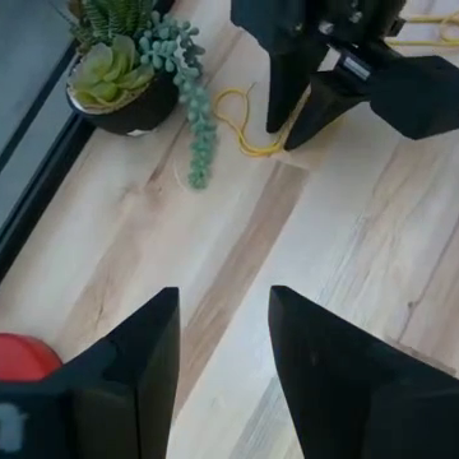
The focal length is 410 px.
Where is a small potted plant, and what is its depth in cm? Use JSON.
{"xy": [134, 75], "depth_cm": 32.2}
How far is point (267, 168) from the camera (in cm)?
32.3
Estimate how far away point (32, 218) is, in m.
0.405
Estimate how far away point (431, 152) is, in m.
0.275
